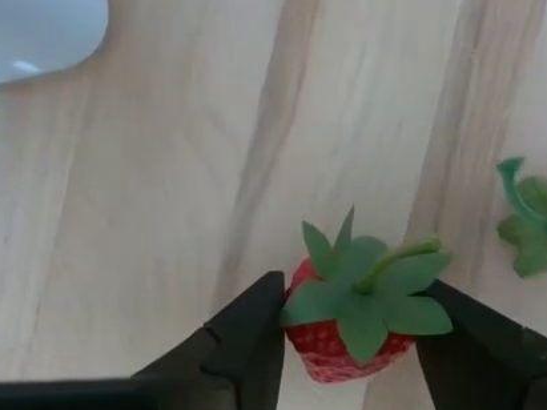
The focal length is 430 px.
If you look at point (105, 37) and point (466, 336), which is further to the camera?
point (105, 37)

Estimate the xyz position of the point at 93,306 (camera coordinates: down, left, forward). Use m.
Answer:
(0.028, 0.049, 0.123)

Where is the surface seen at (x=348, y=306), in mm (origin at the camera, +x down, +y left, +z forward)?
(20, -14, 81)

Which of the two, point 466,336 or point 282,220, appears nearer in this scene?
point 466,336

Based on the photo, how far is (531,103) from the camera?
11.2 centimetres

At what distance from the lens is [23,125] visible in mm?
125

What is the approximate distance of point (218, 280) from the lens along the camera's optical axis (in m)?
0.119

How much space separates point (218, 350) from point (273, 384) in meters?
0.023

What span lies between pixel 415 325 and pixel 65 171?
0.329ft

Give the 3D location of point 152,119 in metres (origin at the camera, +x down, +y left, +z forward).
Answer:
(-0.023, 0.032, 0.122)

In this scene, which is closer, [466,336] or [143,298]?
[466,336]

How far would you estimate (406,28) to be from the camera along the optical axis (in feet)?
0.378

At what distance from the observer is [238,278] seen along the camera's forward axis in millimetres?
119

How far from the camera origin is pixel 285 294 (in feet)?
0.305

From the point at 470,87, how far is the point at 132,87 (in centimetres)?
9.2

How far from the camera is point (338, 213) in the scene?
0.116 m

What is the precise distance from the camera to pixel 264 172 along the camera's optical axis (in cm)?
11.9

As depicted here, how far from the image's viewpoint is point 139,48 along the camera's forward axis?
4.82 inches

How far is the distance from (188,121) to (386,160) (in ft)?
0.180

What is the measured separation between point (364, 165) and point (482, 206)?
0.034m

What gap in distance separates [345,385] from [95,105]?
0.103 meters
